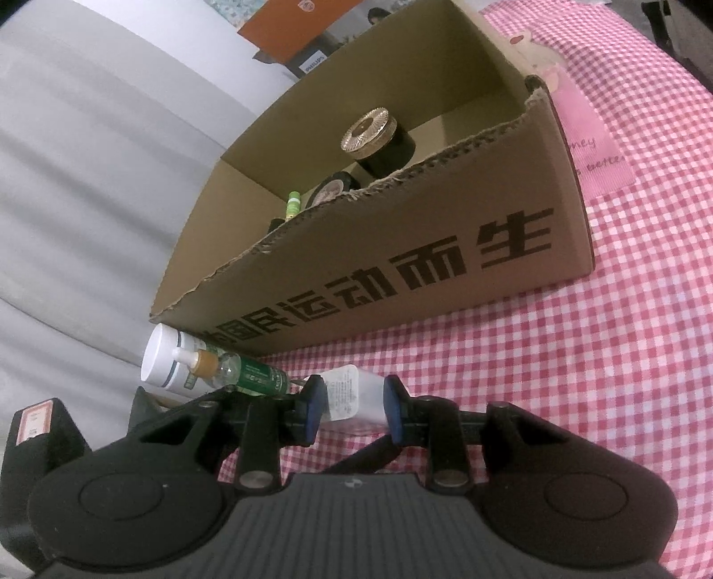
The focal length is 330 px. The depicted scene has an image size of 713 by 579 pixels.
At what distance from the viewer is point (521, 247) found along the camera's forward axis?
0.409ft

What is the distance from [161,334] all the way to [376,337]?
0.539 ft

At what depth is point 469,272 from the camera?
0.481 ft

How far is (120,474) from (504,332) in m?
0.17

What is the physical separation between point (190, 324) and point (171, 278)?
0.07 metres

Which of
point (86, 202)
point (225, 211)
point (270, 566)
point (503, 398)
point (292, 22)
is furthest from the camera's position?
point (86, 202)

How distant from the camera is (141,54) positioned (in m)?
0.87

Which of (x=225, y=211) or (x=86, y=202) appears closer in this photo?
(x=225, y=211)

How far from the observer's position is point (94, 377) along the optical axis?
0.85 metres

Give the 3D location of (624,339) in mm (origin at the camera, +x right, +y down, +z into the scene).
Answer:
(124, 16, 116)

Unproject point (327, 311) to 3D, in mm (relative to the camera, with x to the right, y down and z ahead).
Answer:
(-16, 5, 196)

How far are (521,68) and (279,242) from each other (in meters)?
0.11

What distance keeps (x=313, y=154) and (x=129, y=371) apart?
104.4 cm

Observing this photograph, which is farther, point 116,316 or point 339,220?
point 116,316

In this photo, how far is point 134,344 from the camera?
1010mm

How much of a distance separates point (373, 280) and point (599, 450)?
122 mm

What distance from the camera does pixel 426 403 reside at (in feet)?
0.32

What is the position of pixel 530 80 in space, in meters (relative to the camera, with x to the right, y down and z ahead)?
(0.049, -0.062, 0.068)

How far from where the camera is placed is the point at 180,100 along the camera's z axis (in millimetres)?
1116

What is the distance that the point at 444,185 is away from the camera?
3.85 inches

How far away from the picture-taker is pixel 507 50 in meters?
0.08

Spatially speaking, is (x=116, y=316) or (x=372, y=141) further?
(x=116, y=316)

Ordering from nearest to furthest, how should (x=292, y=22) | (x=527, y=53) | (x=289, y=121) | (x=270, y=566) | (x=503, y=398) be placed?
(x=270, y=566) < (x=503, y=398) < (x=527, y=53) < (x=289, y=121) < (x=292, y=22)
